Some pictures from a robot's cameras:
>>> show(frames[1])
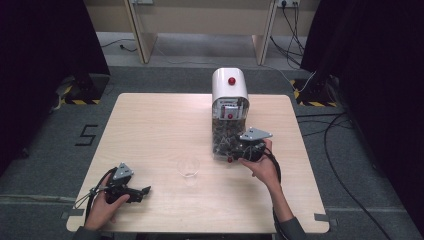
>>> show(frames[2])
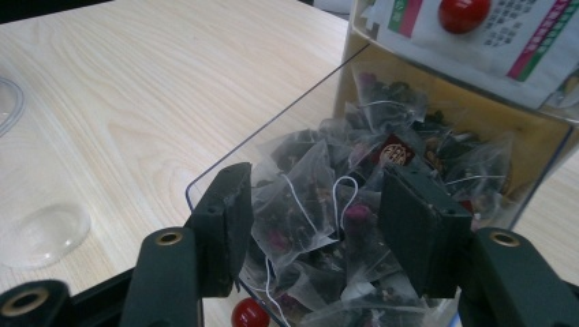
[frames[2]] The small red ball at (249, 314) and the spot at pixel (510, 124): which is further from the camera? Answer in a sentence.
I'd go with the spot at pixel (510, 124).
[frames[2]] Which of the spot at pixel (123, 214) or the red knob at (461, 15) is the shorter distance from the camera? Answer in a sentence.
The red knob at (461, 15) is nearer the lens.
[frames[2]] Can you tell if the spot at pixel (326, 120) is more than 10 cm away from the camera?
Yes.
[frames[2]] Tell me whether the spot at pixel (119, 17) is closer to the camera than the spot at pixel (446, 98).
No.
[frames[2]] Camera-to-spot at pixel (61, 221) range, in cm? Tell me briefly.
Looks like 19.7 cm.
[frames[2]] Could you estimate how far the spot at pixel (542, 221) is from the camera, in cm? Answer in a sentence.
The spot at pixel (542, 221) sits about 21.5 cm away.
